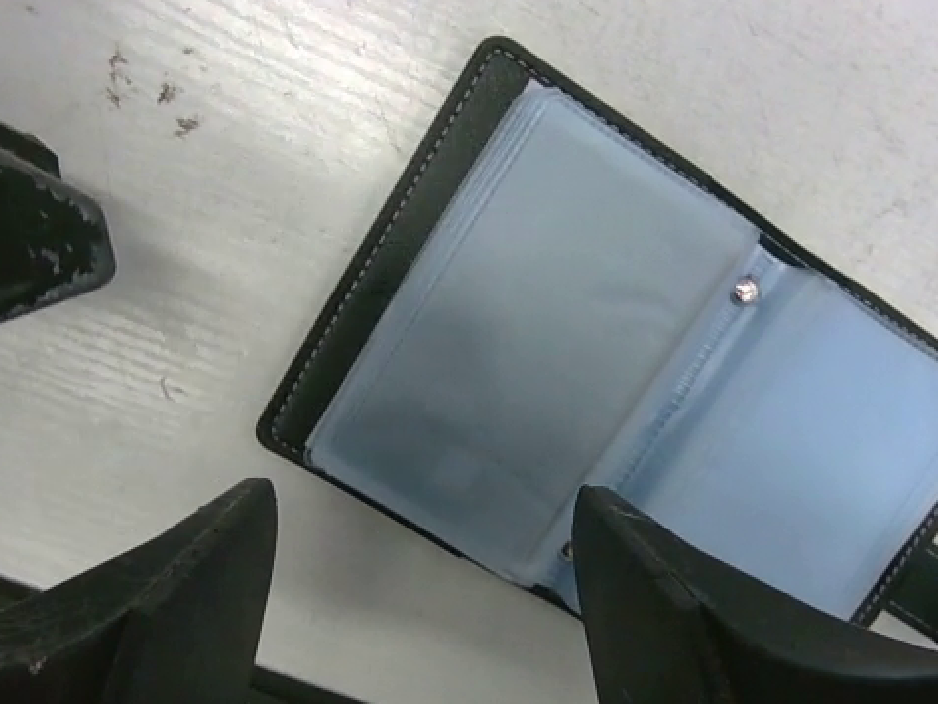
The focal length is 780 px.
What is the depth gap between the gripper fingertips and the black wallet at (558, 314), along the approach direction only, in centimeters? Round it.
Roughly 5 centimeters.

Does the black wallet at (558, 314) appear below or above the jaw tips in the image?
Above.

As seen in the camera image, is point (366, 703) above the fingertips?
No.

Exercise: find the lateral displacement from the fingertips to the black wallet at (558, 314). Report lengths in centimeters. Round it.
3 centimeters right.

